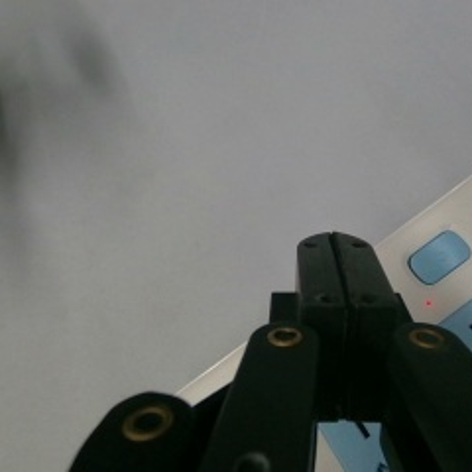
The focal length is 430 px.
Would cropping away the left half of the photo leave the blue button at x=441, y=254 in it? Yes.
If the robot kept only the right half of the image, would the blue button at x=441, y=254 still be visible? Yes.
